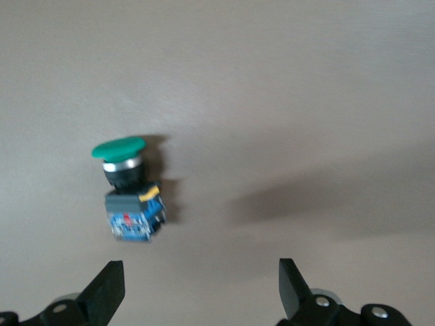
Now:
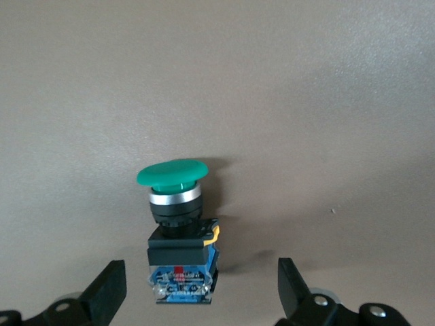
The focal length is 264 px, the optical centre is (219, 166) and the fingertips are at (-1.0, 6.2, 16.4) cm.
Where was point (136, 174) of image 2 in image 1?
[92, 149]
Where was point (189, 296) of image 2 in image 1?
[135, 236]
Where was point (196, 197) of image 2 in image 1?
[137, 165]
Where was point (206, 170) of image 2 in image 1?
[144, 145]
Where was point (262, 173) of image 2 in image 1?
[189, 146]
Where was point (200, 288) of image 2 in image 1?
[142, 231]
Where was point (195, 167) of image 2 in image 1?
[134, 142]
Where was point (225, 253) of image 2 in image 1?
[169, 208]
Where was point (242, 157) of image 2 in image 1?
[176, 134]
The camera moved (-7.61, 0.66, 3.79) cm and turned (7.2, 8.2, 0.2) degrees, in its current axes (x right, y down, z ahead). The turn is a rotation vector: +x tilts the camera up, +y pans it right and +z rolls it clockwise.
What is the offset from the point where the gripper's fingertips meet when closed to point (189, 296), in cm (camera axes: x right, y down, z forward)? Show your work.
Match in image 1: (135, 236)
Lens distortion: small
Corrected for the turn = (135, 236) rotated by (-7.2, -8.2, -0.2) degrees = (86, 279)
Shift in x = 86 - 189 = -103 px
Pixels from centre = 86 - 219 = -133 px
Depth = (focal length * move right - pixels from centre * move ahead) / shift = (264 * (-7.61) - (-133) * 3.79) / (-103) = (-2009.04 - (-504.07)) / (-103) = -1504.97 / (-103) = 14.6 cm
Right of the camera = (x - centre x) * depth / focal length = (189 - 219) * 14.6 / 264 = -1.7 cm
Down from the camera = (y - centre y) * depth / focal length = (296 - 166) * 14.6 / 264 = 7.2 cm
Offset = (right, down, depth) - fingertips = (-1.7, 7.2, 14.6) - (-1.0, 6.2, 16.4) = (-0.7, 1.0, -1.8) cm
Between the fingers? yes
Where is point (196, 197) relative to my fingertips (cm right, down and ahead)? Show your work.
Match in image 1: (137, 165)
Lens distortion: small
Corrected for the turn = (137, 165) rotated by (-7.2, -8.2, -0.2) degrees = (93, 200)
Shift in x = 93 - 196 = -103 px
Pixels from centre = 93 - 219 = -126 px
Depth = (focal length * move right - pixels from centre * move ahead) / shift = (264 * (-7.61) - (-126) * 3.79) / (-103) = (-2009.04 - (-477.54)) / (-103) = -1531.5 / (-103) = 14.9 cm
Right of the camera = (x - centre x) * depth / focal length = (196 - 219) * 14.9 / 264 = -1.3 cm
Down from the camera = (y - centre y) * depth / focal length = (197 - 166) * 14.9 / 264 = 1.7 cm
Offset = (right, down, depth) - fingertips = (-1.3, 1.7, 14.9) - (-1.0, 6.2, 16.4) = (-0.3, -4.5, -1.5) cm
Between the fingers? no
